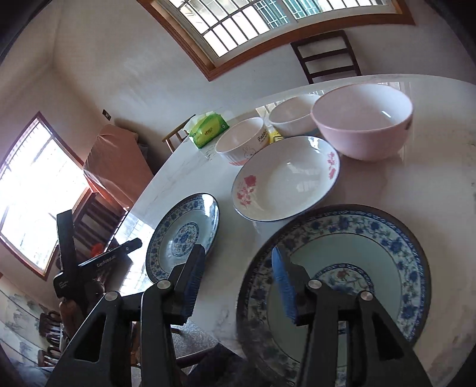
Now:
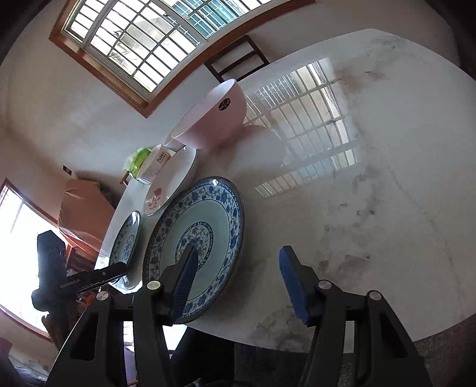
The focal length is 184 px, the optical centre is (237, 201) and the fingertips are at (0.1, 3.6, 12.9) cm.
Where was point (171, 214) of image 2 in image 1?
[296, 234]
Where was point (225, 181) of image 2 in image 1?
[403, 227]
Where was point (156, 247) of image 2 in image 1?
[264, 276]
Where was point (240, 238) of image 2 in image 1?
[423, 314]
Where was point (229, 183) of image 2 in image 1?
[409, 233]
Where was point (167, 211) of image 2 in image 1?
[291, 228]
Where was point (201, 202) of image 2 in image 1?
[354, 236]
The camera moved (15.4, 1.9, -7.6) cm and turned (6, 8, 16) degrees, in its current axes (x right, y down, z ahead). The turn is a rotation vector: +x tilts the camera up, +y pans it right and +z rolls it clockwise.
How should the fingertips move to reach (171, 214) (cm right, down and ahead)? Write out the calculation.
In image 1: (296, 234)
Lens distortion: small
Without the rotation = (296, 234) rotated by (-6, -8, -16) degrees = (279, 239)
Parallax in x = 279 - 171 = 108 px
Pixels from centre = 279 - 237 = 42 px
Depth = (focal length * move right - pixels from centre * move ahead) / parallax = (184 * 15.4 - 42 * (-7.6)) / 108 = (2833.6 - (-319.2)) / 108 = 3152.8 / 108 = 29.2 cm
Right of the camera ≈ -10.9 cm
Down from the camera ≈ 2.2 cm
Offset = (right, down, depth) - fingertips = (-10.9, 2.2, 29.2) - (0.1, 3.6, 12.9) = (-11.0, -1.4, 16.3) cm
Would closing now pinch that exact spot? no
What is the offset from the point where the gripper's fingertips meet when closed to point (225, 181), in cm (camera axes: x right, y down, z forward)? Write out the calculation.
In image 1: (403, 227)
Lens distortion: too large to triangulate
Depth by eye ≈ 22.8 cm
Right of the camera = (x - centre x) * depth / focal length = (225 - 237) * 22.8 / 184 = -1.5 cm
Down from the camera = (y - centre y) * depth / focal length = (181 - 201) * 22.8 / 184 = -2.5 cm
Offset = (right, down, depth) - fingertips = (-1.5, -2.5, 22.8) - (0.1, 3.6, 12.9) = (-1.6, -6.1, 9.9) cm
Would closing now pinch that exact spot? no
